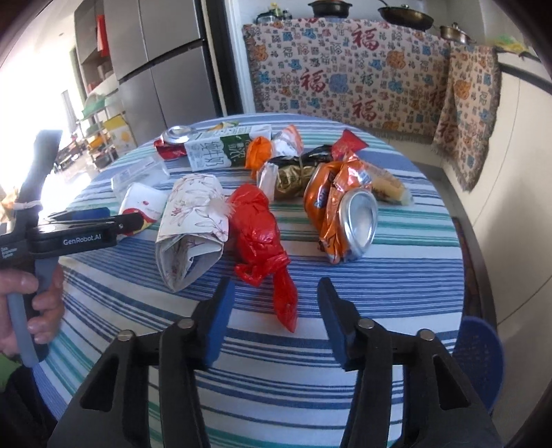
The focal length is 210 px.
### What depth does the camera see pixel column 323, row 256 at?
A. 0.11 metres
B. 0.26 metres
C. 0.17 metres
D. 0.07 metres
C

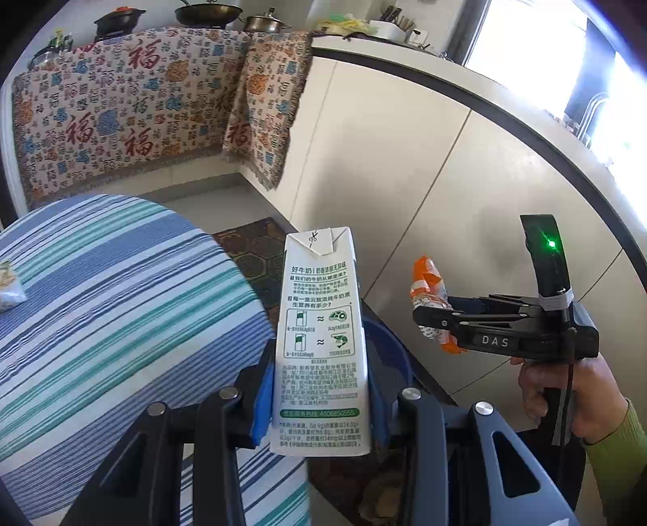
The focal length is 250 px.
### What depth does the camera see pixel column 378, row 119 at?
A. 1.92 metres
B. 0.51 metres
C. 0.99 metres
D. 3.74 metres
B

